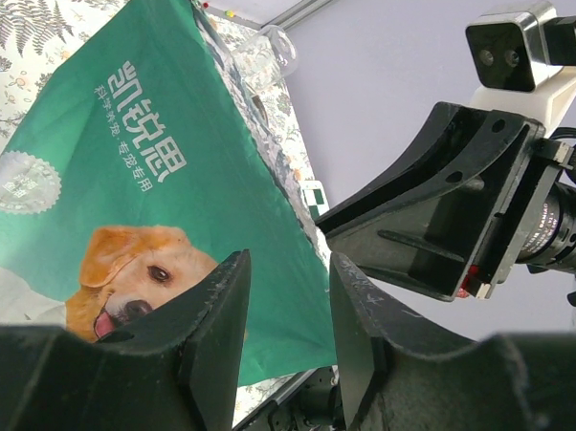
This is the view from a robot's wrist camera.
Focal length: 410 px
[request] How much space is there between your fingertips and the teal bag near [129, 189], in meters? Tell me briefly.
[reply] roughly 0.125m
